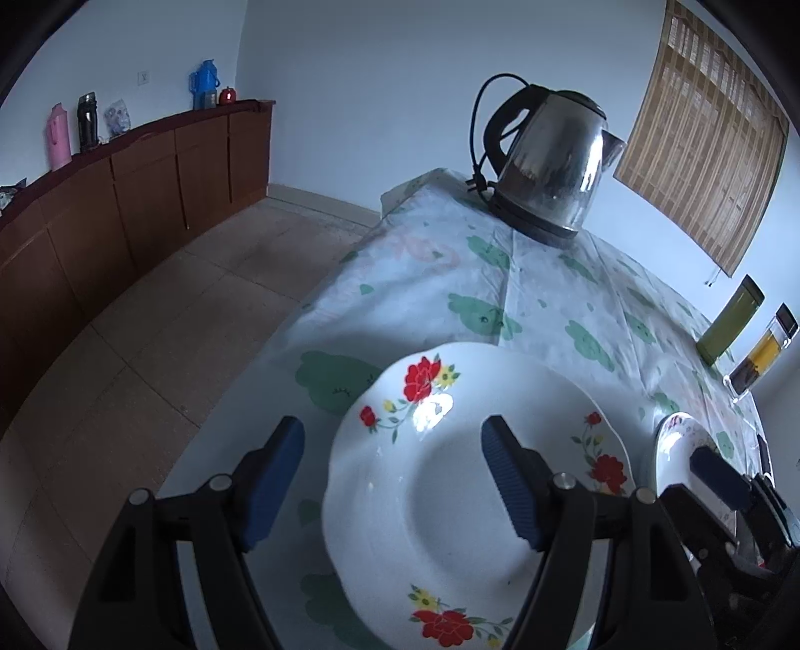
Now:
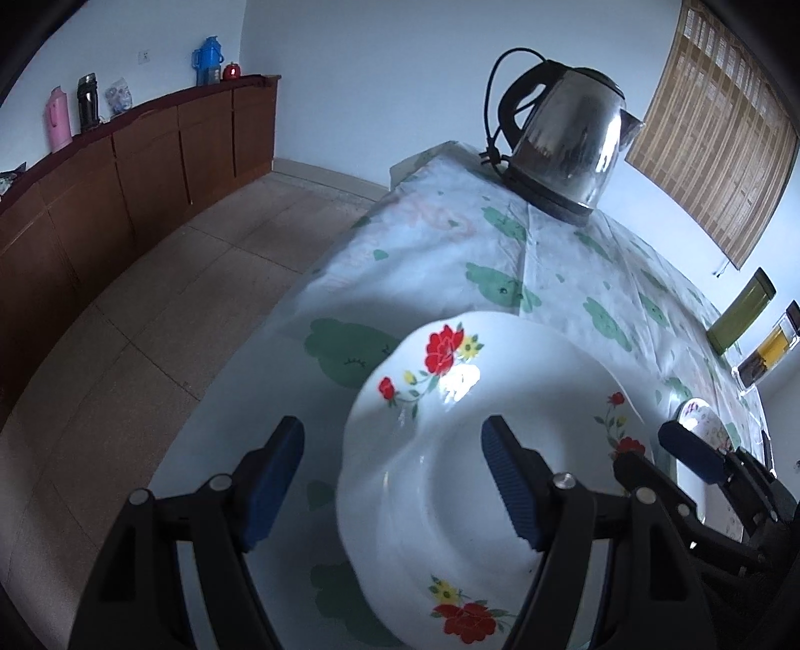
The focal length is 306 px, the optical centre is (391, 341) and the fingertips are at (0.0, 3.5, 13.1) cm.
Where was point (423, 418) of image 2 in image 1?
[402, 442]
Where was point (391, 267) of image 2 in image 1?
[377, 300]
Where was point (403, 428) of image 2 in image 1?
[383, 452]
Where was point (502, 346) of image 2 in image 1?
[479, 374]
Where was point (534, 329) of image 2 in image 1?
[510, 357]
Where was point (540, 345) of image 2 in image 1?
[516, 372]
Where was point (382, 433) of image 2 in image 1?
[364, 456]
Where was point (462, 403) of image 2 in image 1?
[439, 427]
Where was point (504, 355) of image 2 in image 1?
[480, 382]
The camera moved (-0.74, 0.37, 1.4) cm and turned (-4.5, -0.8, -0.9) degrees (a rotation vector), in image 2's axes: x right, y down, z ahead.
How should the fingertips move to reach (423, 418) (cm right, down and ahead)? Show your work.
Same point in image 1: (402, 442)
Lens distortion: small
With the camera's turn undone = (402, 442) rotated by (4.5, 0.8, 0.9) degrees = (405, 416)
Parallax in x = 405 − 423 = -18 px
Pixels from centre = 405 − 391 = 14 px
Depth = (focal length × move right − pixels from centre × move ahead) ÷ parallax = (306 × (-0.74) − 14 × 1.4) ÷ (-18) = (-226.44 − 19.6) ÷ (-18) = -246.04 ÷ (-18) = 13.7 cm
Right of the camera = (x − centre x) × depth ÷ focal length = (423 − 391) × 13.7 ÷ 306 = 1.4 cm
Down from the camera = (y − centre y) × depth ÷ focal length = (418 − 341) × 13.7 ÷ 306 = 3.4 cm
From the fingertips = (right, down, depth) − fingertips = (1.4, 3.4, 13.7) − (0.0, 3.5, 13.1) = (1.4, -0.1, 0.6) cm
Is that point where the fingertips would close? maybe
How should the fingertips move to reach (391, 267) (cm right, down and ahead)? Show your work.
Same point in image 1: (377, 300)
Lens distortion: small
With the camera's turn undone = (377, 300) rotated by (4.5, 0.8, 0.9) degrees = (382, 275)
Parallax in x = 382 − 391 = -9 px, too small to triangulate
Depth by eye ≈ 21.1 cm
Right of the camera = (x − centre x) × depth ÷ focal length = (391 − 391) × 21.1 ÷ 306 = 0.0 cm
Down from the camera = (y − centre y) × depth ÷ focal length = (267 − 341) × 21.1 ÷ 306 = -5.1 cm
From the fingertips = (right, down, depth) − fingertips = (0.0, -5.1, 21.1) − (0.0, 3.5, 13.1) = (0.0, -8.6, 8.0) cm
Is that point where the fingertips would close? no
